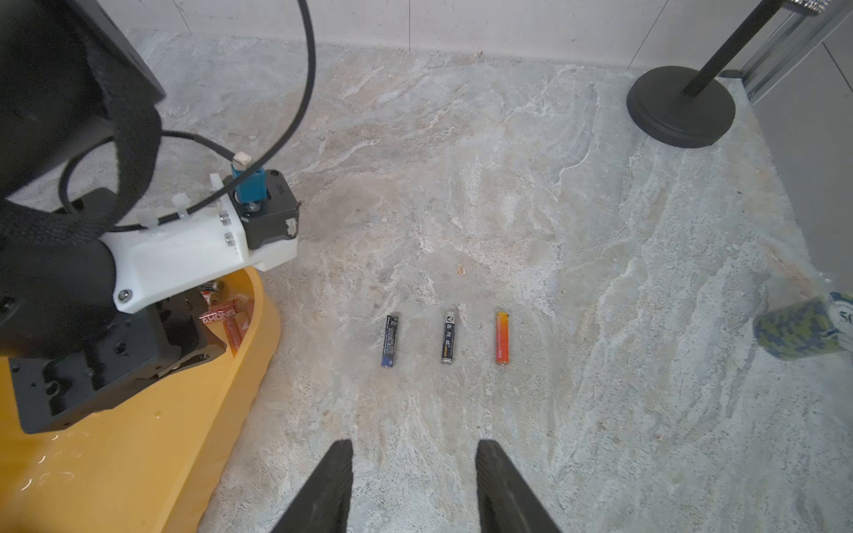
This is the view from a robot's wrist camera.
sideways offset of the shallow yellow plastic storage box at (125, 472) from fingertips ... 225 mm to the left
fingertips to the black battery at (451, 317) along approach axis ... 169 mm
the shallow yellow plastic storage box at (125, 472) up/down offset (gripper frame) ... 140 mm down
the shallow yellow plastic storage box at (125, 472) forward distance from tips along the gripper's pointing direction ... 81 mm
lateral correction for the orange-red battery at (502, 339) ... right
the black battery at (451, 317) left-right offset from the fingertips ... 32 mm to the right
